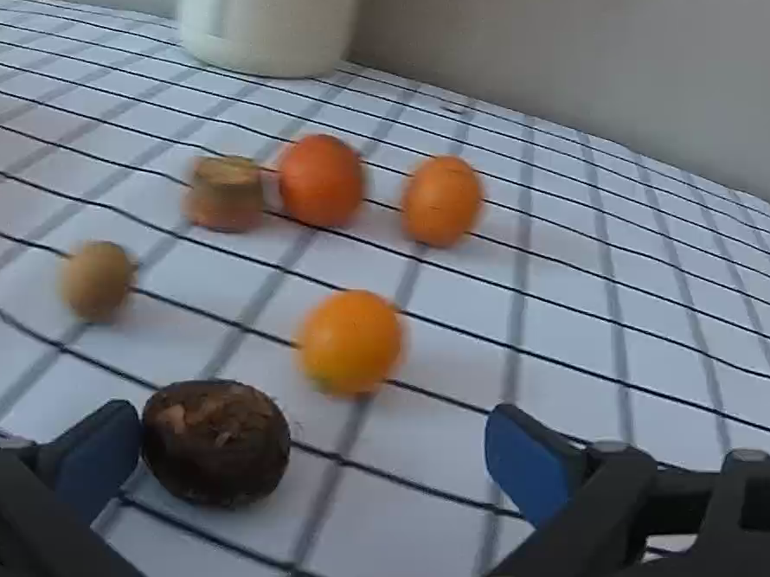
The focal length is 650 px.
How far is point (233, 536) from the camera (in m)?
0.15
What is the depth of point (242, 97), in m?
0.41
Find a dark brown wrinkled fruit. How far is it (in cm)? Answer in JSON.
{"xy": [214, 443], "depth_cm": 13.0}
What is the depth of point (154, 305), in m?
0.22
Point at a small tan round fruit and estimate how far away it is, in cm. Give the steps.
Position in the image: (99, 271)
Edges: (72, 309), (121, 247)
Size in the image = sqrt((121 - 72)**2 + (309 - 247)**2) = 79 px
True size ~ 2.6 cm
Distance from the camera = focal length * true size / size in the image = 650 * 2.6 / 79 = 21.4 cm
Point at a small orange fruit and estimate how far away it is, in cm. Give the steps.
Position in the image: (349, 337)
Edges: (313, 380), (389, 303)
Size in the image = sqrt((389 - 313)**2 + (380 - 303)**2) = 108 px
True size ~ 3.2 cm
Distance from the camera = focal length * true size / size in the image = 650 * 3.2 / 108 = 19.3 cm
